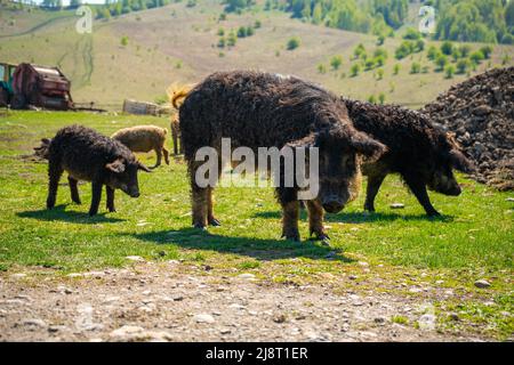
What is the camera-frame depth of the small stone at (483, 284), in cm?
770.3
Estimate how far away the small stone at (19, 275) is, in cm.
753.1
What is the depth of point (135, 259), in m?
8.676
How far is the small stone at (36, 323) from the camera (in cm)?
558.6
